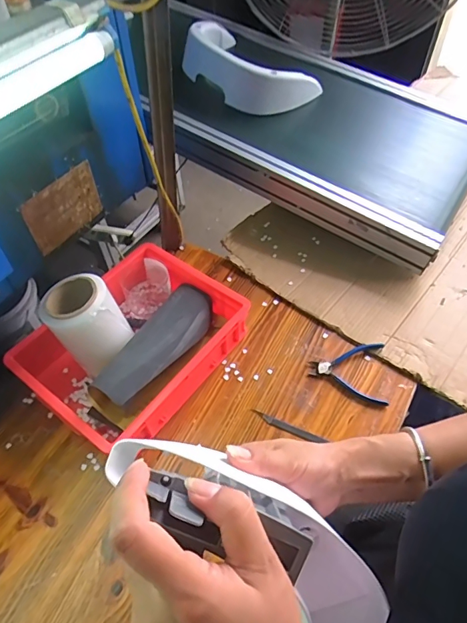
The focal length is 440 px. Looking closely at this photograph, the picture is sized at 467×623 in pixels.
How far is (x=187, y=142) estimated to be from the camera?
1.01m

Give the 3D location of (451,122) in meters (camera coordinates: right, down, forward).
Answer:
(0.514, -0.447, 1.038)

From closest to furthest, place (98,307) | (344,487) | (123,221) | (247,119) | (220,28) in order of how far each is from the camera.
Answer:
(344,487), (98,307), (247,119), (220,28), (123,221)

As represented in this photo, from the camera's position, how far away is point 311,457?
0.34 meters

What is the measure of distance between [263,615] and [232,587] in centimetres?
1.9

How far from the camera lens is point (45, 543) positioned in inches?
24.80

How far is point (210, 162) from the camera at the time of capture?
101.5cm

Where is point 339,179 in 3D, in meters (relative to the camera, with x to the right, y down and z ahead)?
(0.226, -0.280, 0.933)

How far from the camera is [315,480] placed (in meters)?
0.33

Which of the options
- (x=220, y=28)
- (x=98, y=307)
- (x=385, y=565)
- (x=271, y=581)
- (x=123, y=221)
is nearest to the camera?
(x=271, y=581)

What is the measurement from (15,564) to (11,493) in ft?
0.34

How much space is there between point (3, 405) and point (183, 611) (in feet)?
5.33

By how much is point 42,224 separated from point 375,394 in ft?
2.31

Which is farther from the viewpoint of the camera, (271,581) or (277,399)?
(277,399)

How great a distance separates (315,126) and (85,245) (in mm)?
1080

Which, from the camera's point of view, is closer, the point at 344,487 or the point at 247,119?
the point at 344,487

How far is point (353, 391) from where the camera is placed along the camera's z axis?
0.75 m

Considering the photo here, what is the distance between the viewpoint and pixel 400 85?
1121 millimetres

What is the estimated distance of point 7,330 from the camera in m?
1.53

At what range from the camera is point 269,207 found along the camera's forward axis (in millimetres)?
1000

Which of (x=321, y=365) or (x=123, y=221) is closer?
(x=321, y=365)

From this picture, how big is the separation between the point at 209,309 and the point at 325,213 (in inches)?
13.15

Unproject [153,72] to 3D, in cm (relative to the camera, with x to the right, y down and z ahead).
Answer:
(-12.3, -36.4, 67.0)
